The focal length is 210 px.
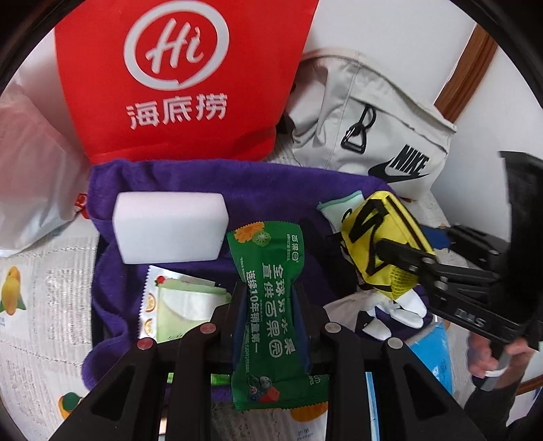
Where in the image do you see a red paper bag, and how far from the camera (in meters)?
(176,78), 0.126 meters

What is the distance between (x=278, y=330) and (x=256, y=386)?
0.03 meters

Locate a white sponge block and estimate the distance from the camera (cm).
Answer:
(169, 231), 13.3 cm

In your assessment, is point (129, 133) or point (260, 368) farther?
point (129, 133)

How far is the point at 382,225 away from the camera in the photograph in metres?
0.18

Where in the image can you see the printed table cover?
(51, 271)

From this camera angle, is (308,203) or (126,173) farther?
(308,203)

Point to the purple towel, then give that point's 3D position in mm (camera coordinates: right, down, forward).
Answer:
(271, 190), at (4, -51, 232)

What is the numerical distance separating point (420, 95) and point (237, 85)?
0.27 m

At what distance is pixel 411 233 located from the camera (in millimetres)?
157

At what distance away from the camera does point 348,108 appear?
20.2cm

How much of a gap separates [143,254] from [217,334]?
0.333 ft

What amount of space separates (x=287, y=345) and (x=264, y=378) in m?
0.02

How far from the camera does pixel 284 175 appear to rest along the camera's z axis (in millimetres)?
226

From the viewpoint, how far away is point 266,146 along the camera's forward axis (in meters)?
0.24

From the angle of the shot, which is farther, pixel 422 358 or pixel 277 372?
pixel 422 358

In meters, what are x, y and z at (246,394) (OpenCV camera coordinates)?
(-0.011, 0.080, 0.082)

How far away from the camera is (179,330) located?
12.1cm

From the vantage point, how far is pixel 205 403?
4.2cm

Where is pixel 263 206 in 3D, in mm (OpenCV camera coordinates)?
(-5, -32, 228)

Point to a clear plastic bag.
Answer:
(30, 170)

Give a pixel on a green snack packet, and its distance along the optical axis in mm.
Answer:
(268, 292), 117 mm

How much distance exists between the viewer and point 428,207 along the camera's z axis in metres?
0.35
